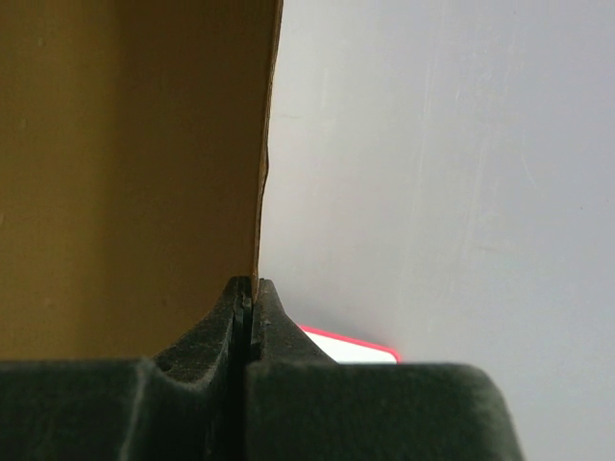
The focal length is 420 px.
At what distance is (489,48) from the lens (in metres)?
0.476

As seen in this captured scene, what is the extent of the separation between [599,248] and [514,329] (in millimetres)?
126

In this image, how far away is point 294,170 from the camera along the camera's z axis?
22.32 inches

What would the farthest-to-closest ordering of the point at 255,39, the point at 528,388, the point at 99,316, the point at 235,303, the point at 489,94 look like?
the point at 528,388 → the point at 489,94 → the point at 99,316 → the point at 255,39 → the point at 235,303

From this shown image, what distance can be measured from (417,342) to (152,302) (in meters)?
0.438

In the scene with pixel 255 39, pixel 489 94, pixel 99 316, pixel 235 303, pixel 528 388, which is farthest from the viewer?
pixel 528 388

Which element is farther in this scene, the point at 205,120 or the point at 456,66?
the point at 456,66

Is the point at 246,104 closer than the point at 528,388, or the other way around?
the point at 246,104

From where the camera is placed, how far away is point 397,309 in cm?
55.2

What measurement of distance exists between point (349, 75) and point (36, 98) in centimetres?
41.1

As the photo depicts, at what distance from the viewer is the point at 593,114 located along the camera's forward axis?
17.85 inches

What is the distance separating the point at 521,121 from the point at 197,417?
1.688 ft

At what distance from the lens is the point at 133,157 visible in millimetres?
178

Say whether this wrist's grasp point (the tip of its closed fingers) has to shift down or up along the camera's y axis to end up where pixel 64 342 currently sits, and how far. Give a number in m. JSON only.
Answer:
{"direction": "down", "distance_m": 0.035}

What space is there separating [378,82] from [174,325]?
427mm

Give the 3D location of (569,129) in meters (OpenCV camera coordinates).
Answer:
(0.274, -0.107, 0.463)

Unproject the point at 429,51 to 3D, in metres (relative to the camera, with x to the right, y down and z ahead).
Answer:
(0.139, -0.207, 0.495)

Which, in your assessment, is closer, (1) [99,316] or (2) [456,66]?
(1) [99,316]

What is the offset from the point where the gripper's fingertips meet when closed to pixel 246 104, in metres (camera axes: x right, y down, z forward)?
(-0.006, -0.071, 0.020)

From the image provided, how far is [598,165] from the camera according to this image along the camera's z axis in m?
0.458

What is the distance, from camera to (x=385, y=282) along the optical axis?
1.811 ft

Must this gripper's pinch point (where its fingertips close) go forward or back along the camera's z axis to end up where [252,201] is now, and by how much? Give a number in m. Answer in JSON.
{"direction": "forward", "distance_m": 0.022}

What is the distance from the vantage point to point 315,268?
579 mm

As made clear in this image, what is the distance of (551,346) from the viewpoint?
0.499 metres

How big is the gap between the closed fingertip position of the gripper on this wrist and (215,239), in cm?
3.7

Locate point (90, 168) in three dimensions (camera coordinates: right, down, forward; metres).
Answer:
(-0.098, -0.028, 0.180)

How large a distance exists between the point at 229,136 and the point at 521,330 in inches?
18.35
